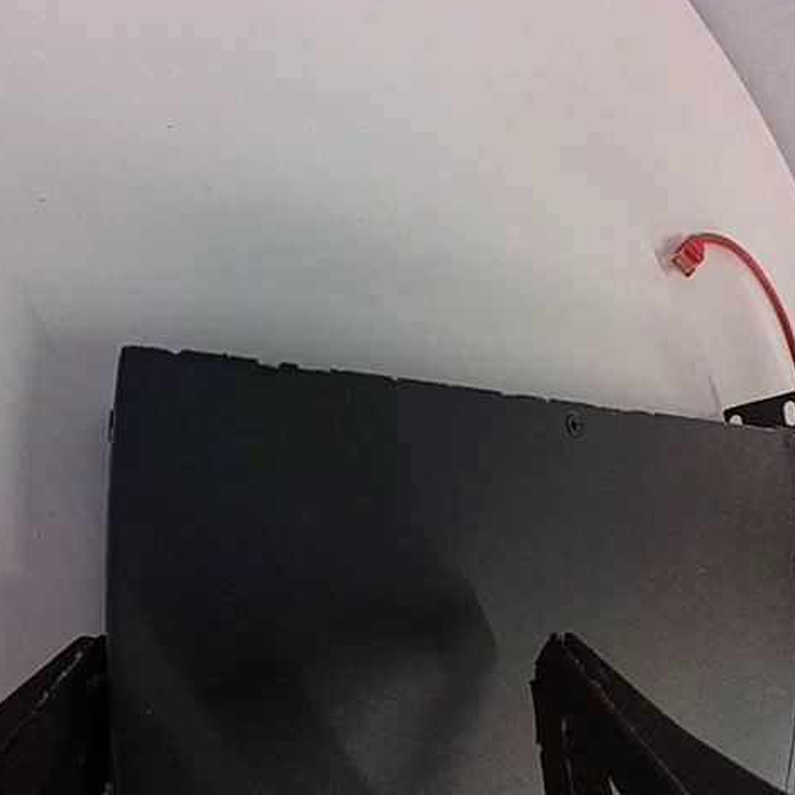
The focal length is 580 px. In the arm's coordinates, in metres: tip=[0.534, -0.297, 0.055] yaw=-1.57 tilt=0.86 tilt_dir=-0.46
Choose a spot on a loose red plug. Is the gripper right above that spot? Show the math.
Loose red plug: at (685, 254)
Where the gripper would land: (326, 676)
Offset right in the picture ~ 0.213 m
Offset up in the picture ~ 0.159 m
Picture right, in the arm's axes = (cos(yaw), sin(yaw)) = (cos(-1.57), sin(-1.57)) = (0.001, -1.000)
Picture up, in the arm's axes = (-sin(yaw), cos(yaw)) = (1.000, 0.001)
Move = offset right * picture right + offset up * picture up = 0.213 * (0.001, -1.000) + 0.159 * (1.000, 0.001) = (0.159, -0.213) m
Target = tip + move = (0.534, -0.297) + (0.159, -0.213) = (0.693, -0.510) m
Length of the move = sqrt(0.159**2 + (-0.213)**2) = 0.266 m
Lined up (within 0.02 m)? 0.266 >= 0.02, so no
